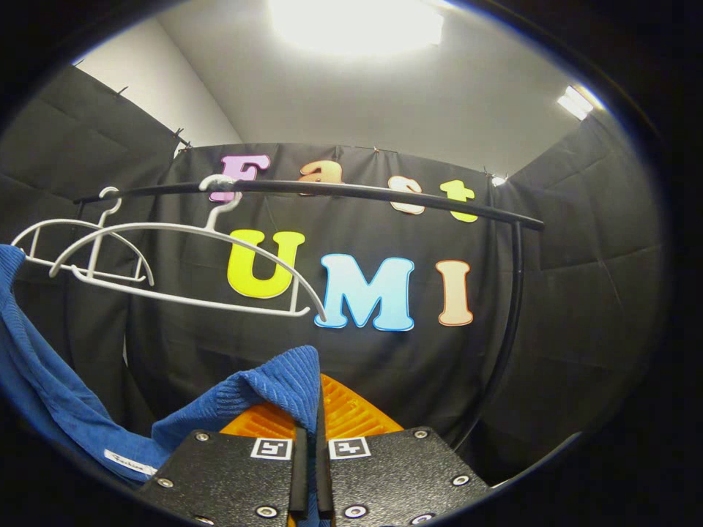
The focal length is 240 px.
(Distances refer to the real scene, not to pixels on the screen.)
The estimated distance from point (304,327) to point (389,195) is 62 cm.
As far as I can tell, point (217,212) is 24 cm from the camera.
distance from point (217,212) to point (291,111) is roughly 246 cm
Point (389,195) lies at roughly 27 cm from the camera.
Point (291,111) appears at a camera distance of 192 cm.
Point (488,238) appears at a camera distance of 98 cm.
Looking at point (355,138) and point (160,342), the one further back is point (355,138).
